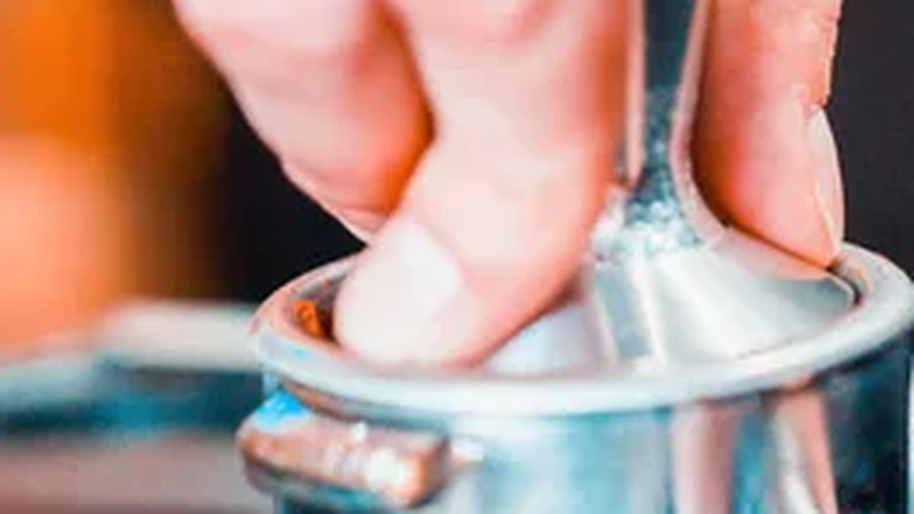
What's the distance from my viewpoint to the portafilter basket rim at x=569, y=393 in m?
0.326 metres
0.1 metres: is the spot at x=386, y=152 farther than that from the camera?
yep
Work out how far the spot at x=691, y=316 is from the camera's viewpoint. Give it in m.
0.348 metres
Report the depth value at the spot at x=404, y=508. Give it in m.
0.333 metres
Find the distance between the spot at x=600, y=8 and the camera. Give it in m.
0.325 metres
